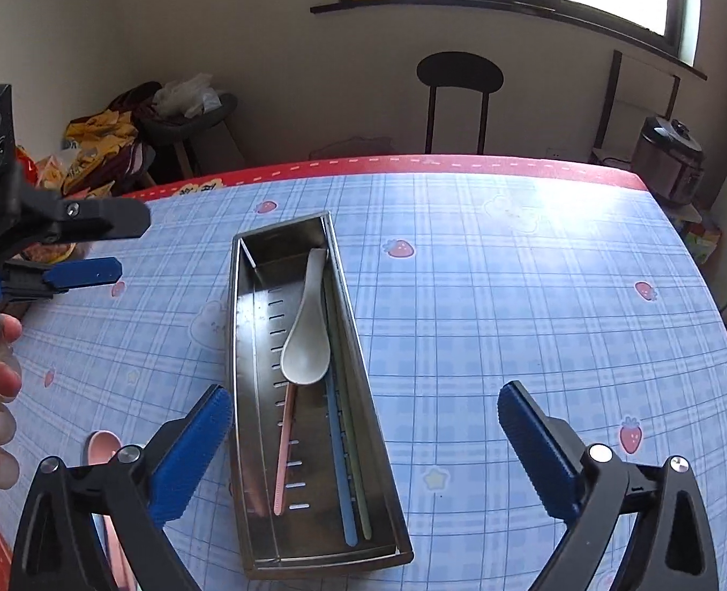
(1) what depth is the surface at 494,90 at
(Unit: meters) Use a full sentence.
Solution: Relative to the camera, the surface at 494,90 sits at a depth of 0.742m.
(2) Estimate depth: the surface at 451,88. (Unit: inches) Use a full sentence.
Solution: The surface at 451,88 sits 36.0in from the camera.
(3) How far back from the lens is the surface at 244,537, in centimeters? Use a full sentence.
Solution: The z-distance from the camera to the surface at 244,537 is 14.6cm.
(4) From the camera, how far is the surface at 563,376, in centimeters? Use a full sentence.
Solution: The range from the camera to the surface at 563,376 is 22.2cm.
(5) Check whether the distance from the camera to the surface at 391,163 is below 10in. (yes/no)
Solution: no
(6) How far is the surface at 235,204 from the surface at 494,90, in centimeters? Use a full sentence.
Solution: The 3D distance between the surface at 235,204 and the surface at 494,90 comes to 77.9cm.
